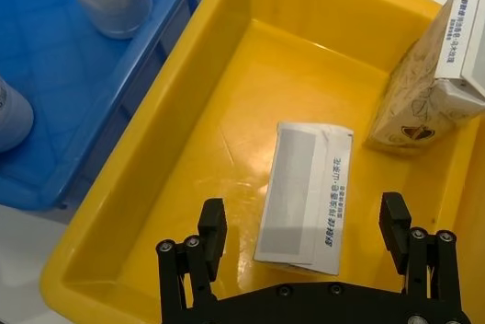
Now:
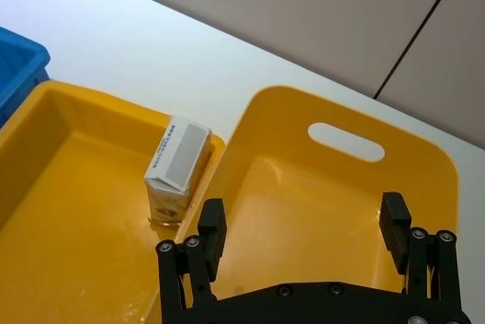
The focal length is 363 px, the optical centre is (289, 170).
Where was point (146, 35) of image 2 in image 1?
out of view
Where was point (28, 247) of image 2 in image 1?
[219, 168]
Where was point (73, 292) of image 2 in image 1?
hidden
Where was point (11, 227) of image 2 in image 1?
[197, 142]
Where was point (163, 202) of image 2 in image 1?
[433, 119]
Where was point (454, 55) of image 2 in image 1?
out of view
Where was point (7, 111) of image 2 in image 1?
out of view
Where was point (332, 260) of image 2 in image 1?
out of view
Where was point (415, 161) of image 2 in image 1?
out of view
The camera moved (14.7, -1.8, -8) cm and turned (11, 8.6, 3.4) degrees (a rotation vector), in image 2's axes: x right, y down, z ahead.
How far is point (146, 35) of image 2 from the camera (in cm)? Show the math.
In image 1: out of view, so can't triangulate
Depth by eye: about 44.6 cm
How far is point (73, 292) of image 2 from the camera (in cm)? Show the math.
In image 1: hidden, so can't triangulate
Depth by eye: about 30.8 cm
